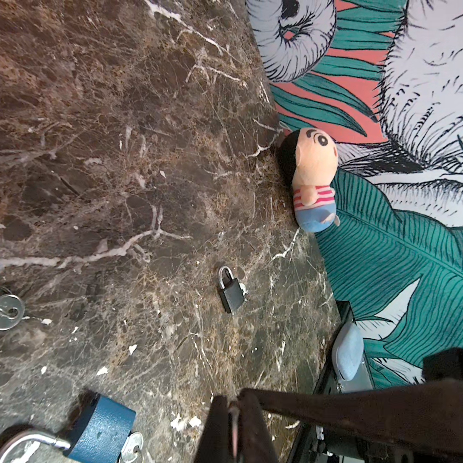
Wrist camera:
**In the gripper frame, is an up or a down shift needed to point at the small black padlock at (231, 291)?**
down

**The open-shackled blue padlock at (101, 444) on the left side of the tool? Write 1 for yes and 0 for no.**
1

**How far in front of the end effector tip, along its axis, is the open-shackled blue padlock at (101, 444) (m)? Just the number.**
0.058

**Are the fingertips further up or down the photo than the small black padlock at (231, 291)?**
down

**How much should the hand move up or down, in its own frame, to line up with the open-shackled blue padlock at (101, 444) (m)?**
down 0.113

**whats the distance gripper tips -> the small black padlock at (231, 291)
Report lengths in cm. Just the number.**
24.7

